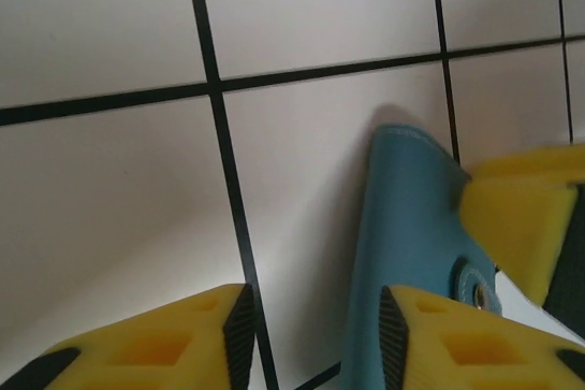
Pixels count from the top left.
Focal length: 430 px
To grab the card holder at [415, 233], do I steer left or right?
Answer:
Right
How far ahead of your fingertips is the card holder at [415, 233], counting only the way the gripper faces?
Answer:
4.5 cm
